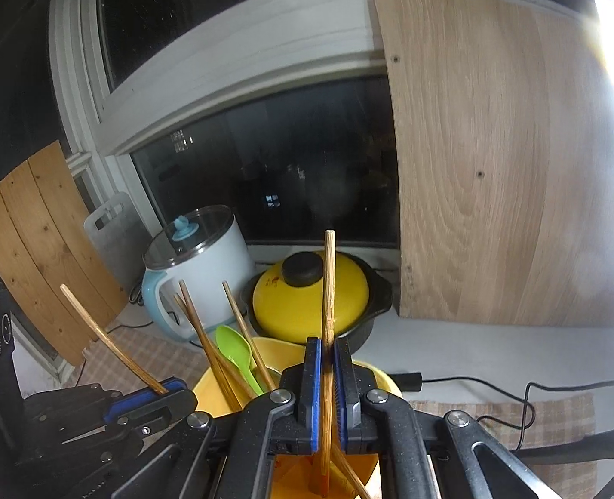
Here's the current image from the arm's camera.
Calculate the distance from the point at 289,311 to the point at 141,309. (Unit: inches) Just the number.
16.9
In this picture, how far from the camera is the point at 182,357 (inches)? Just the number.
14.6
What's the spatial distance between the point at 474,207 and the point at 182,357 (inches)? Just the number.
18.1
